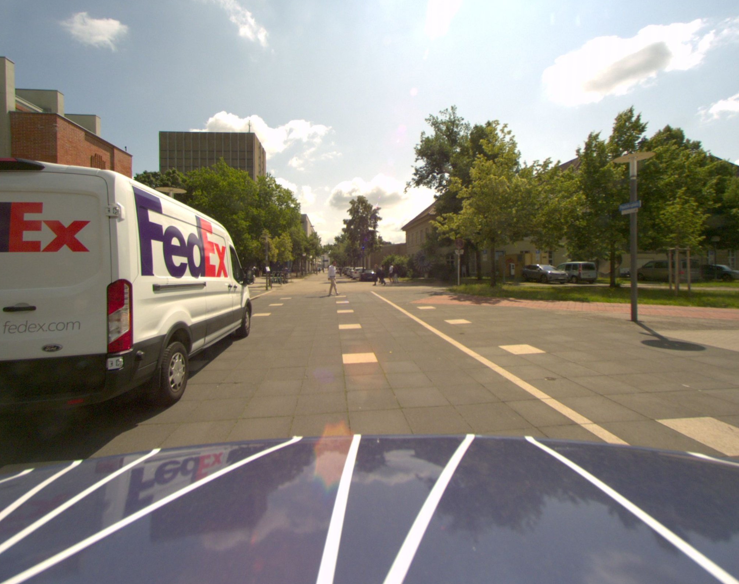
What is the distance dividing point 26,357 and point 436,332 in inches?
278

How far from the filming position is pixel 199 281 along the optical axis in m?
4.77

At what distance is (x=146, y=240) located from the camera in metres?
3.38

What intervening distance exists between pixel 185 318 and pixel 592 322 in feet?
30.5

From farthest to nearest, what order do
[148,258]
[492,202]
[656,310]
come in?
[492,202]
[656,310]
[148,258]

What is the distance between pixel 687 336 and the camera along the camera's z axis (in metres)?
7.20

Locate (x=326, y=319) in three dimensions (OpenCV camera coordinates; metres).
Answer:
(-1.33, 0.85, 10.44)

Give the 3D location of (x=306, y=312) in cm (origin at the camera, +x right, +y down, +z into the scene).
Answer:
(-230, 74, 1228)

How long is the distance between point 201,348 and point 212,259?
144 cm

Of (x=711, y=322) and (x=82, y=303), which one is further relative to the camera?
(x=711, y=322)

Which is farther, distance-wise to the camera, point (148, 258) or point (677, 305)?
point (677, 305)

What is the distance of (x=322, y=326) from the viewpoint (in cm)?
932

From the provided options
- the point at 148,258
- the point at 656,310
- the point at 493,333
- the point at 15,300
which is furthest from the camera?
the point at 656,310

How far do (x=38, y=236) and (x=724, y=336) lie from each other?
35.9 ft

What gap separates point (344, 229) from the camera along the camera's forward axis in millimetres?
37711

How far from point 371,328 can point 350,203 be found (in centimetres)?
2932

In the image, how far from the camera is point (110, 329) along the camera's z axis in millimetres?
2887

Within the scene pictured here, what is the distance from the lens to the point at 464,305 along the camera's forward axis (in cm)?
1259

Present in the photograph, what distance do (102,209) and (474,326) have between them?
7853 mm

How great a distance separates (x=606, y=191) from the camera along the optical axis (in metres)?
17.9

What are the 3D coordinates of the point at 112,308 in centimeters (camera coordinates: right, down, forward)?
(-225, 14, 288)

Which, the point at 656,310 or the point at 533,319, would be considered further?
the point at 656,310

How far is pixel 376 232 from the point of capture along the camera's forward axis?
36.5 metres
